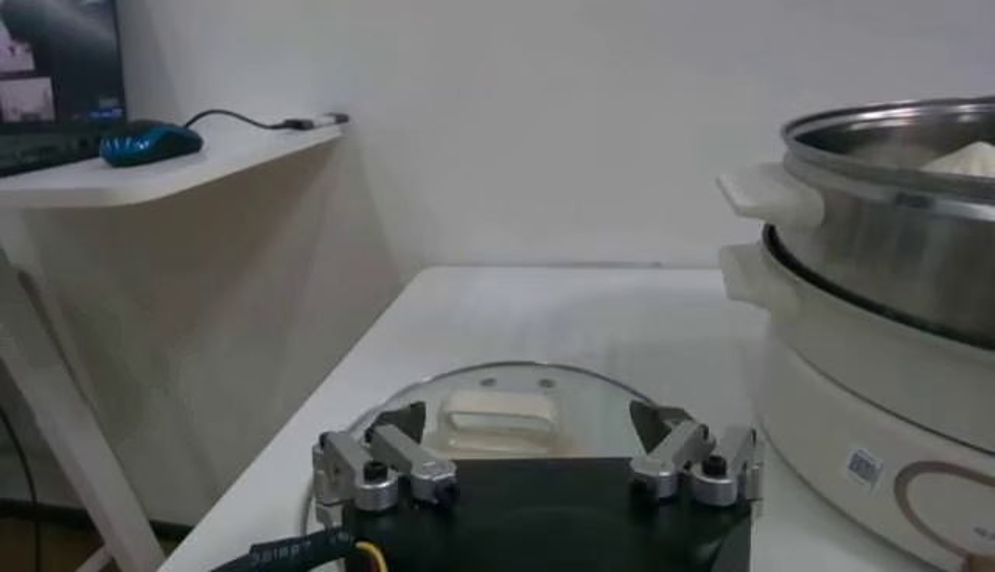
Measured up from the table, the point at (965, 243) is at 0.19 m.
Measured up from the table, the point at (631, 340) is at 0.00 m.
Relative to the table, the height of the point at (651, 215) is 0.07 m.
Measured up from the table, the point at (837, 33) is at 0.26 m.
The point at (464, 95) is 0.23 m above the table.
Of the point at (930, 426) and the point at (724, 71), the point at (724, 71) is higher.
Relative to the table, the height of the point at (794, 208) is 0.19 m.
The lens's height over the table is 0.29 m.
